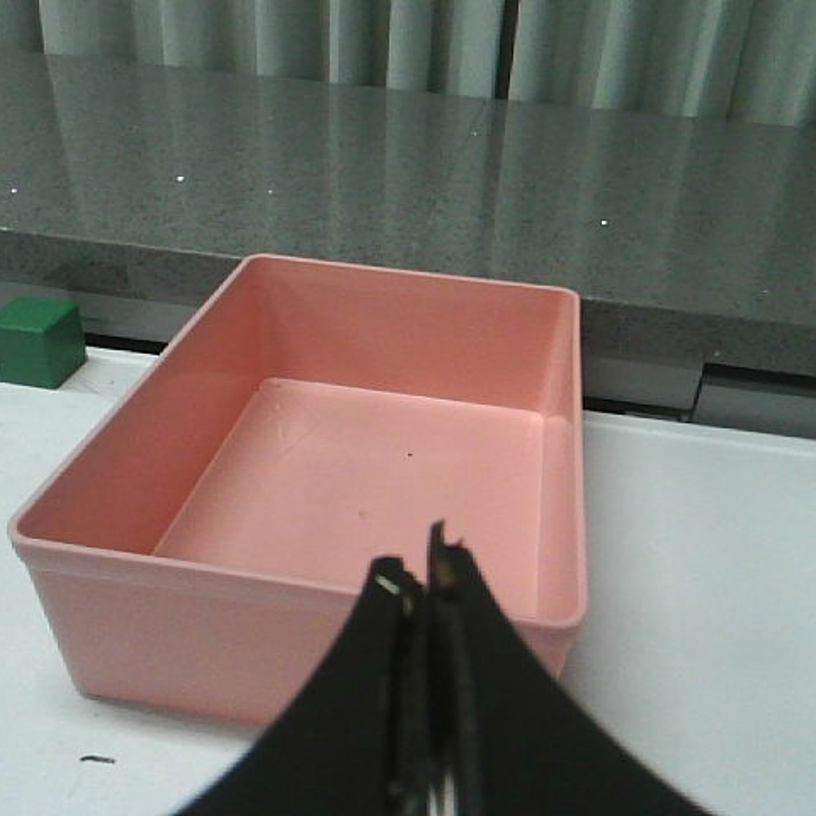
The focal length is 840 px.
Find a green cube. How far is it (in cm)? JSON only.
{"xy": [33, 335], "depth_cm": 60.3}
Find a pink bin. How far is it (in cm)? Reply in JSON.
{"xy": [339, 407], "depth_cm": 61.8}
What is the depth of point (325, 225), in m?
0.690
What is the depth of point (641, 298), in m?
0.602
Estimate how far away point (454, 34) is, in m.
1.137
